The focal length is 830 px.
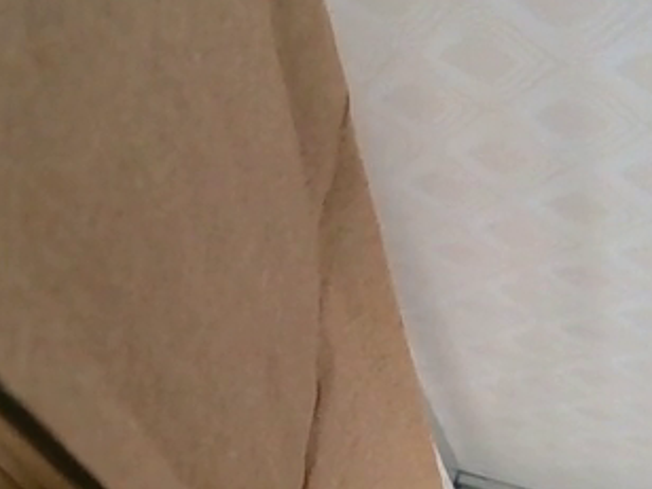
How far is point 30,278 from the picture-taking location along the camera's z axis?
57 mm

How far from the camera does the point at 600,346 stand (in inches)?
20.49

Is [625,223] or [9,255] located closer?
[9,255]

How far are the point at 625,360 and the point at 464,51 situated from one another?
0.263m

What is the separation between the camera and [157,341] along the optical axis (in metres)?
0.071

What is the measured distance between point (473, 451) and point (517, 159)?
0.468 meters

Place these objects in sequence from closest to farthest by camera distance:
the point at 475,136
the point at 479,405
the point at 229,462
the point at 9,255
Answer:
the point at 9,255 < the point at 229,462 < the point at 475,136 < the point at 479,405

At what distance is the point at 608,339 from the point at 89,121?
48.8 centimetres

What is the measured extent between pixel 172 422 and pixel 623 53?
0.290m

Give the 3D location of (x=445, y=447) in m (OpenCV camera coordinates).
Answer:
(0.113, 0.194, 0.787)

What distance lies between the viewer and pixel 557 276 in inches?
18.50

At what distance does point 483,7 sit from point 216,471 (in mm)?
283

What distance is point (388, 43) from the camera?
0.364 metres

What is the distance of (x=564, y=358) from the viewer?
1.820 ft

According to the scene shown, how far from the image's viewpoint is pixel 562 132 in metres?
0.370

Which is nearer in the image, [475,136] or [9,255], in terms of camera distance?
[9,255]

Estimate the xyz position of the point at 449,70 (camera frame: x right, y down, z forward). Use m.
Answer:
(0.052, -0.073, 0.365)

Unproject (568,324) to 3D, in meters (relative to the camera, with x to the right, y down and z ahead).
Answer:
(0.146, 0.049, 0.512)

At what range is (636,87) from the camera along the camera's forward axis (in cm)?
33.2

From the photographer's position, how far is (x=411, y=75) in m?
0.375

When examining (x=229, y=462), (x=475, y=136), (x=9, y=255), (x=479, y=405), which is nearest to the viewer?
(x=9, y=255)

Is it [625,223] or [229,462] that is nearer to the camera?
[229,462]

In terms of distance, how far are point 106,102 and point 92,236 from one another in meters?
0.011
